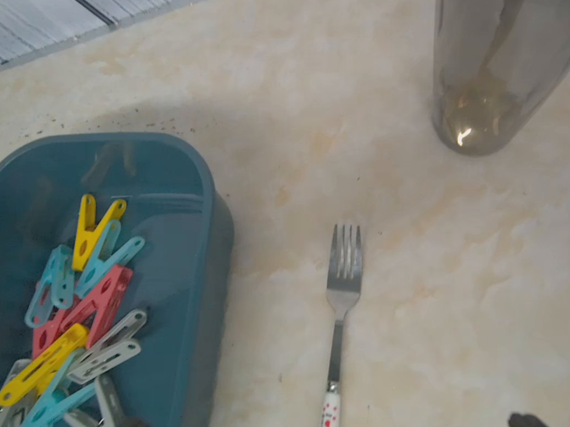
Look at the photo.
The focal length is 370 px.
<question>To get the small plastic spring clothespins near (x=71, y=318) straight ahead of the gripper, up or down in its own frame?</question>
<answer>down</answer>
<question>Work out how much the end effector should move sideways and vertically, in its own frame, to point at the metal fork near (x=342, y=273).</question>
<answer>0.005 meters to the right, then 0.062 meters down</answer>
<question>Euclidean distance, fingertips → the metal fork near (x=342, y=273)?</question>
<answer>~0.154 meters</answer>
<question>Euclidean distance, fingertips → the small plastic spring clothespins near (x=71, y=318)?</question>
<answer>~0.251 meters</answer>
